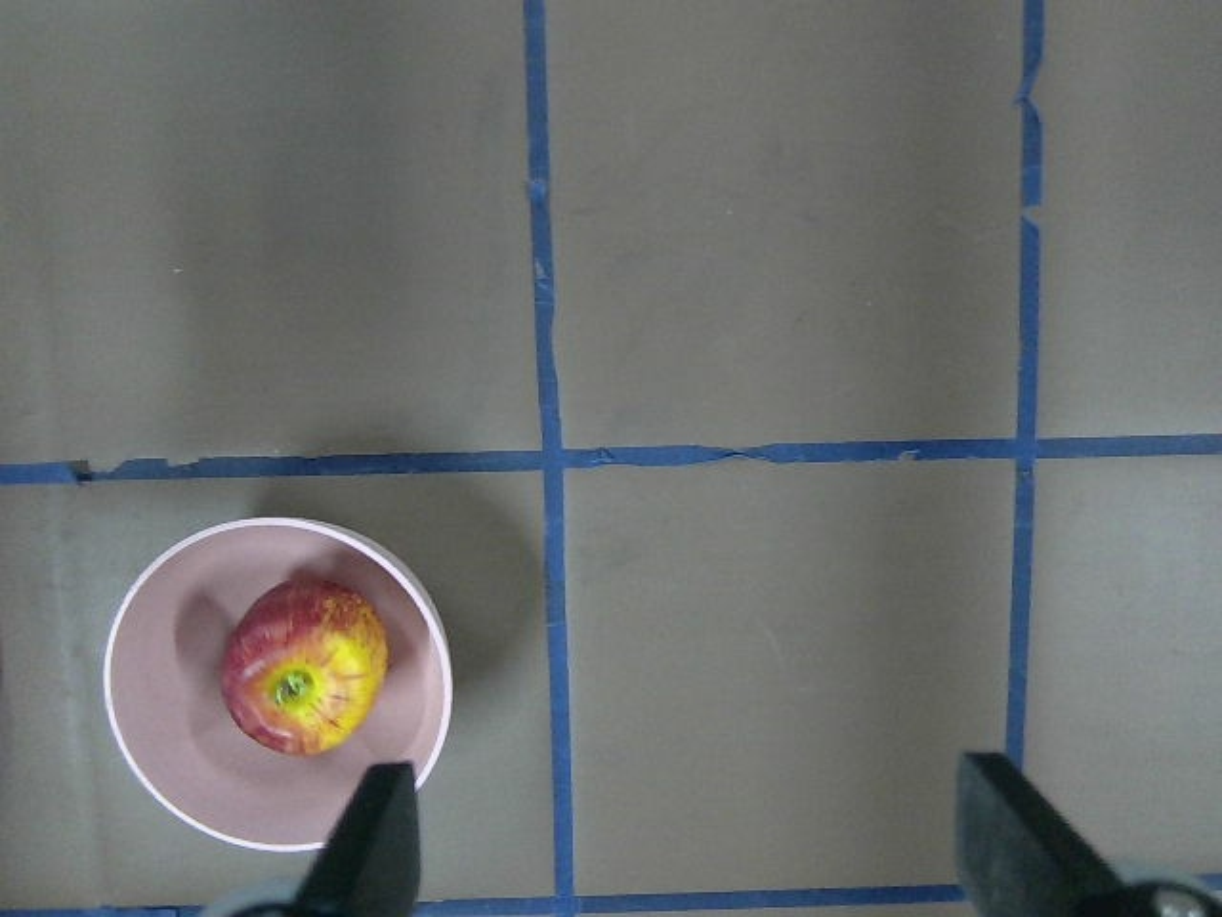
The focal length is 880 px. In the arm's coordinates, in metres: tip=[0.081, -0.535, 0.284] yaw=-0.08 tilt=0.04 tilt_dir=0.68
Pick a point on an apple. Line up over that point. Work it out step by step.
Apple: pixel (302, 669)
Going straight down, the gripper lands at: (625, 539)
Gap right in the image ~ -0.145 m
Gap up in the image ~ -0.047 m
Image right, in the arm's axes = (cos(yaw), sin(yaw)) = (cos(-0.08), sin(-0.08)) = (0.997, -0.080)
Image up, in the arm's axes = (-sin(yaw), cos(yaw)) = (0.080, 0.997)
Move = gap right * image right + gap up * image up = -0.145 * (0.997, -0.080) + (-0.047) * (0.080, 0.997) = (-0.148, -0.035) m
Target = tip + move = (0.081, -0.535) + (-0.148, -0.035) = (-0.067, -0.570) m
Length of the move = sqrt((-0.148)**2 + (-0.035)**2) = 0.152 m
Lined up to begin with (within 0.02 m)? 0.152 >= 0.02, so no
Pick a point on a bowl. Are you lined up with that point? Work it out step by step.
Bowl: pixel (249, 793)
Going straight down, the gripper lands at: (625, 539)
Gap right in the image ~ -0.179 m
Gap up in the image ~ -0.111 m
Image right, in the arm's axes = (cos(yaw), sin(yaw)) = (cos(-0.08), sin(-0.08)) = (0.997, -0.080)
Image up, in the arm's axes = (-sin(yaw), cos(yaw)) = (0.080, 0.997)
Move = gap right * image right + gap up * image up = -0.179 * (0.997, -0.080) + (-0.111) * (0.080, 0.997) = (-0.187, -0.096) m
Target = tip + move = (0.081, -0.535) + (-0.187, -0.096) = (-0.106, -0.631) m
Length of the move = sqrt((-0.187)**2 + (-0.096)**2) = 0.210 m
Lined up (within 0.02 m)? 0.210 >= 0.02, so no
